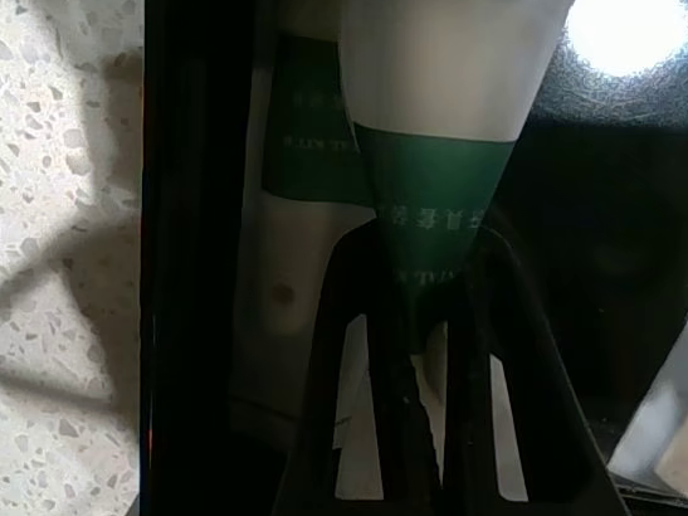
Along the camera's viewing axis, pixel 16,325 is 193 mm out.
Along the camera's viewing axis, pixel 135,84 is 167 mm out.
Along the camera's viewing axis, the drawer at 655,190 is 146 mm out.
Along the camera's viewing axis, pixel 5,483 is 212 mm out.
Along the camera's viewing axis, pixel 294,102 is 140 mm out.
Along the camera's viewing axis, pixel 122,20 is 162 mm out.
